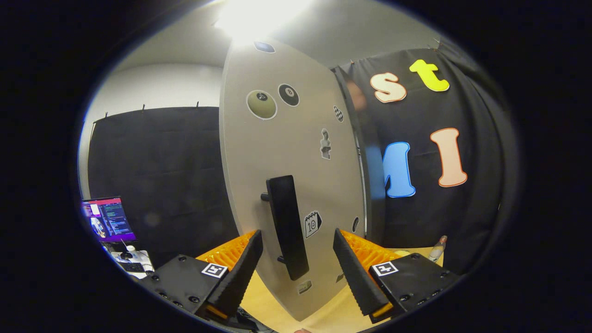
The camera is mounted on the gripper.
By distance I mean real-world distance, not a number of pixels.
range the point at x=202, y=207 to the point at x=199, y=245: 14 inches
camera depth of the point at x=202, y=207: 38 inches
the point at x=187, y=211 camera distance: 33 inches
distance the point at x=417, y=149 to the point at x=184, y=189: 55 inches
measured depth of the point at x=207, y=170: 41 inches
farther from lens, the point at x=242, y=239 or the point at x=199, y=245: the point at x=199, y=245
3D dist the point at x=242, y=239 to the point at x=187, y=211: 43 inches
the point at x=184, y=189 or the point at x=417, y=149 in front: the point at x=417, y=149
